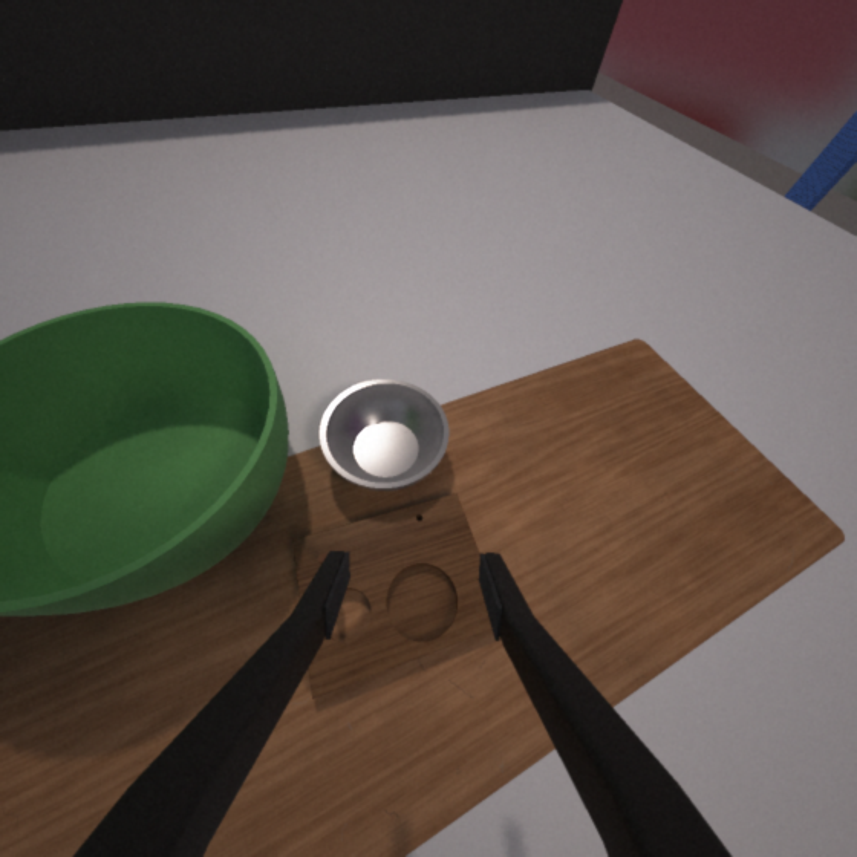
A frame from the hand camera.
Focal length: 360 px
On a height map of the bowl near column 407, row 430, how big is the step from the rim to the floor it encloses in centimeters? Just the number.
2.8
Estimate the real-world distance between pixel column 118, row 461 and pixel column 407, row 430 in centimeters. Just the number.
20.7
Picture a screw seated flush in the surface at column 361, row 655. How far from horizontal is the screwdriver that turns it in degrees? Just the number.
90
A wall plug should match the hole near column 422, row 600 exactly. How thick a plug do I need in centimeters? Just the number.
4.3
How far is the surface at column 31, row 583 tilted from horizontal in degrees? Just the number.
72
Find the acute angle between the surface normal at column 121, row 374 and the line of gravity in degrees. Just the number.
74
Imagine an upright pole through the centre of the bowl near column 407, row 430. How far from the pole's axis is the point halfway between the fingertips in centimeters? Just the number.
11.1
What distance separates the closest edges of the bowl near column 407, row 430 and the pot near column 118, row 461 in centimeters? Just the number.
2.0
